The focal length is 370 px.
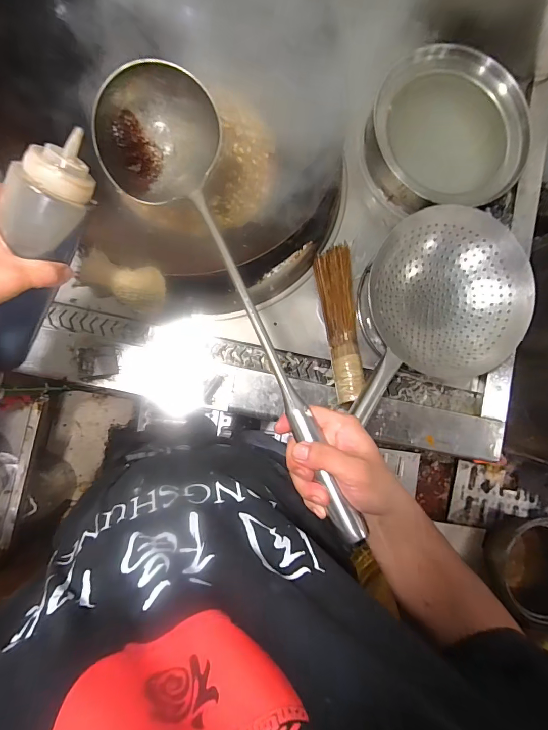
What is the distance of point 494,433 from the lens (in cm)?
72.0

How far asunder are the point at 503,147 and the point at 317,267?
432 millimetres

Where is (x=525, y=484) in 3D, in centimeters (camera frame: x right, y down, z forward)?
(106.8, 50.8, 157.3)

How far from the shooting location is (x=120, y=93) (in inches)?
15.87

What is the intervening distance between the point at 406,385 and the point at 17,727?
681mm

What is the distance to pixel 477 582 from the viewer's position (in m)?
0.354

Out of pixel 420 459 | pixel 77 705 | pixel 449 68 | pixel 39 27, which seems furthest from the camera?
pixel 420 459

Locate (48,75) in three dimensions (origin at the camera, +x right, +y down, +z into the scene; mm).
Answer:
(-298, -383, 483)

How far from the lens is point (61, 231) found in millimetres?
340

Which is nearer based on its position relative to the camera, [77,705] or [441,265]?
[77,705]

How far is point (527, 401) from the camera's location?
2.856 feet

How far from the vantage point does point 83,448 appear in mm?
1367

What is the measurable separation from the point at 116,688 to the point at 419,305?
2.323 feet

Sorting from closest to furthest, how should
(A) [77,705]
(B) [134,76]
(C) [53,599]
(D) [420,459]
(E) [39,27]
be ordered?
(A) [77,705]
(C) [53,599]
(B) [134,76]
(E) [39,27]
(D) [420,459]

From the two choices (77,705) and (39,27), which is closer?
(77,705)

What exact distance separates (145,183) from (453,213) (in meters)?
0.522

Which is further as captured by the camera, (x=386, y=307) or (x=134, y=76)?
(x=386, y=307)

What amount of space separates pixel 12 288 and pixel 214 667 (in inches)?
13.10

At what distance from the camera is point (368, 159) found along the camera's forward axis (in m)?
0.732

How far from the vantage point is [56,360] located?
0.609 meters

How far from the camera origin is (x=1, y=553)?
935 mm

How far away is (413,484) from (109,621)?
1467 millimetres

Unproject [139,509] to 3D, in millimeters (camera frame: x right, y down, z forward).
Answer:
(-125, 134, 341)
